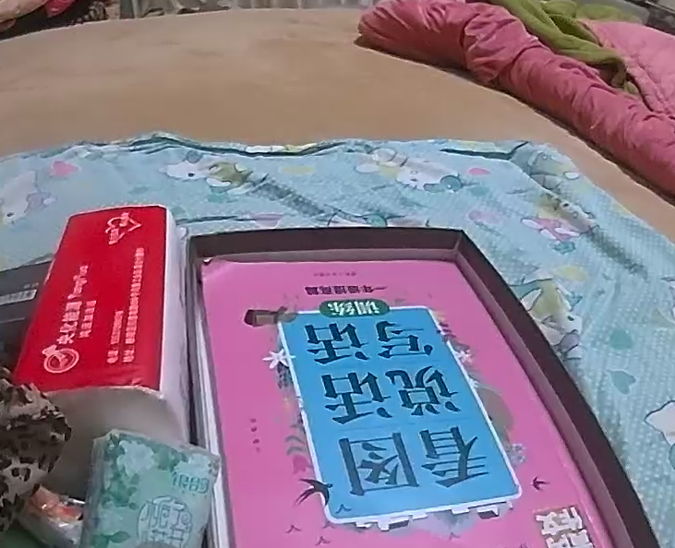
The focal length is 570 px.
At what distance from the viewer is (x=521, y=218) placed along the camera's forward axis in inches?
22.82

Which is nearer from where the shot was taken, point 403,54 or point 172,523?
point 172,523

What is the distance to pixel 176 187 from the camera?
0.574 m

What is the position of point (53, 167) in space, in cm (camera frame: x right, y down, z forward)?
(-31.7, -13.8, 60.1)

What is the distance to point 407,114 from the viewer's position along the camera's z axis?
32.60 inches

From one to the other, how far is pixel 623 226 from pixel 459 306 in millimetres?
286

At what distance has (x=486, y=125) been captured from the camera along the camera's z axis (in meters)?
0.837

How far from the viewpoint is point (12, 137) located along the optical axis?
0.701m

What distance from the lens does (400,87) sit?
961mm

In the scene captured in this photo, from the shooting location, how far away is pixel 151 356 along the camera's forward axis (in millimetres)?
235

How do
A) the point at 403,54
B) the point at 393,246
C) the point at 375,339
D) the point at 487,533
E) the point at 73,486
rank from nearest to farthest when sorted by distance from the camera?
the point at 73,486
the point at 487,533
the point at 375,339
the point at 393,246
the point at 403,54

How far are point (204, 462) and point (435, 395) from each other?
16.6cm

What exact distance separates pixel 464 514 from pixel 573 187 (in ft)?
1.552

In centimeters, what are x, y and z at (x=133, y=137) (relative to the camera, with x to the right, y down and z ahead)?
(-24.6, -18.4, 68.6)

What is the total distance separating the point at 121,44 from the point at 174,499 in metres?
1.303

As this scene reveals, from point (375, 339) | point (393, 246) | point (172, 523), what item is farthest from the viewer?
point (393, 246)

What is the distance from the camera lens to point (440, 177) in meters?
0.635

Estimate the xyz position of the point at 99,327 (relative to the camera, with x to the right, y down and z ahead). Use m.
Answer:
(-0.109, 0.023, 0.247)

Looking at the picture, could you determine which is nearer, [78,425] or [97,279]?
[78,425]

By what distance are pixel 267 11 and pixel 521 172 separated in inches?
50.68

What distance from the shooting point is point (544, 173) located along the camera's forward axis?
0.666 metres

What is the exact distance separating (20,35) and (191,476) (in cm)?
194.1

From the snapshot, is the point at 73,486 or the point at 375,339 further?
the point at 375,339
